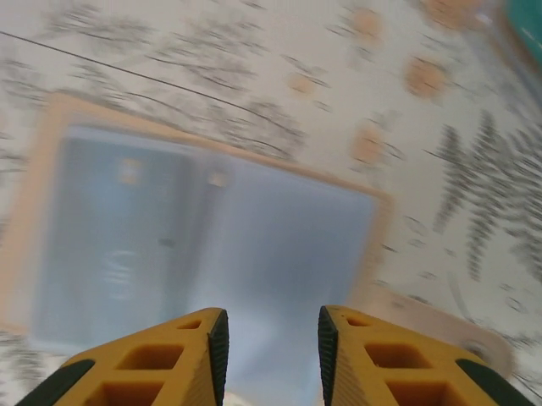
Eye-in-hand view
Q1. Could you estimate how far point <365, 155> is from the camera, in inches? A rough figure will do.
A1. Somewhere near 6 in.

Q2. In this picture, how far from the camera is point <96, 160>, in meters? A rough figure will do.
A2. The camera is 0.15 m from point <96, 160>.

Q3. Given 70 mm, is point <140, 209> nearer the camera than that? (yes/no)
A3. No.

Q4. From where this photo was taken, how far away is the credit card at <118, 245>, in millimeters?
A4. Maybe 147 mm.

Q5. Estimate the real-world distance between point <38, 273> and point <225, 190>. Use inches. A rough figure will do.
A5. Roughly 4 in in a straight line.

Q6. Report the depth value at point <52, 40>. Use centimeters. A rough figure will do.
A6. Point <52, 40> sits about 15 cm away.

